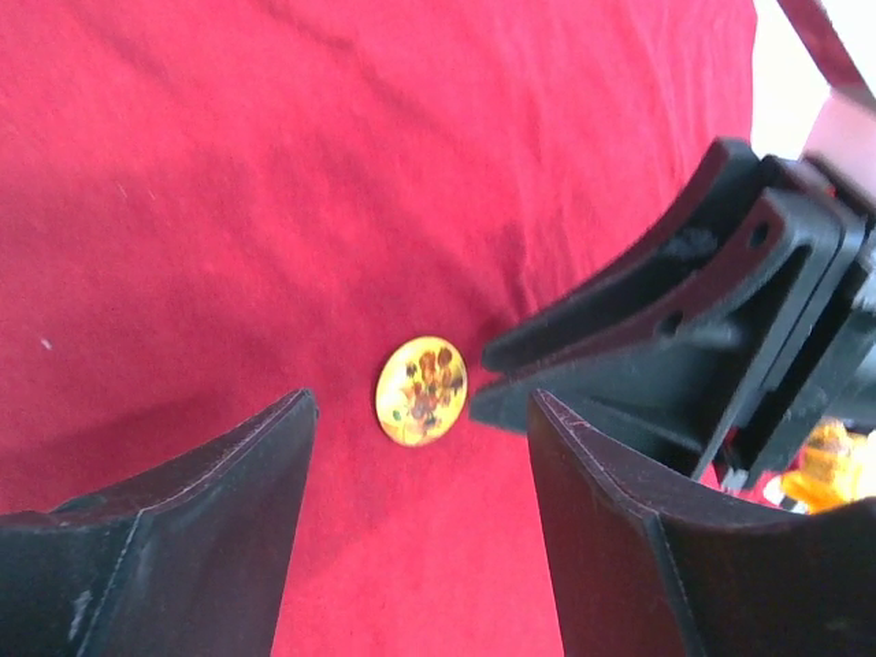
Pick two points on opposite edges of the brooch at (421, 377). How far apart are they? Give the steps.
Real size ≈ 4.5 cm
Edge pixels: (421, 337), (421, 445)
Size in the image = 445 - 337 = 108 px
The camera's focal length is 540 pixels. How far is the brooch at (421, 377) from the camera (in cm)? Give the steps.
Depth = focal length * real size / size in the image = 540 * 4.5 / 108 = 22.5 cm
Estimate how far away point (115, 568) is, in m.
0.060
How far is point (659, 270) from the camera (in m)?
0.189
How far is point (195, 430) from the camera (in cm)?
16.2
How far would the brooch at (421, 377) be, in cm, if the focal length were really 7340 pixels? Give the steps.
Depth = focal length * real size / size in the image = 7340 * 4.5 / 108 = 305.8 cm
